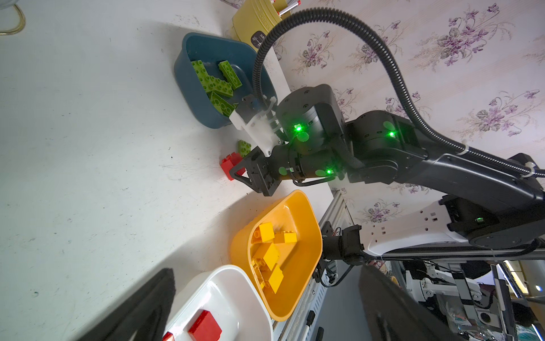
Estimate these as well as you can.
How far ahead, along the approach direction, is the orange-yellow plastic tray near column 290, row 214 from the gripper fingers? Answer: ~34 centimetres.
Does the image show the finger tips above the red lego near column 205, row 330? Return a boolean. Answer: True.
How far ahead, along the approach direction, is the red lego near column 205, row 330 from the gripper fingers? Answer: ~9 centimetres.
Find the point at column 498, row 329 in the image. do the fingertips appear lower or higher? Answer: Higher.
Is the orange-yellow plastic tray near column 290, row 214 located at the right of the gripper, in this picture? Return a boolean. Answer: True
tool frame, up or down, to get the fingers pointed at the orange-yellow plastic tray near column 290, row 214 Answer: Down.
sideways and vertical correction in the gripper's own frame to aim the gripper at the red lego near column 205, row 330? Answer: Left 9 centimetres and down 23 centimetres.
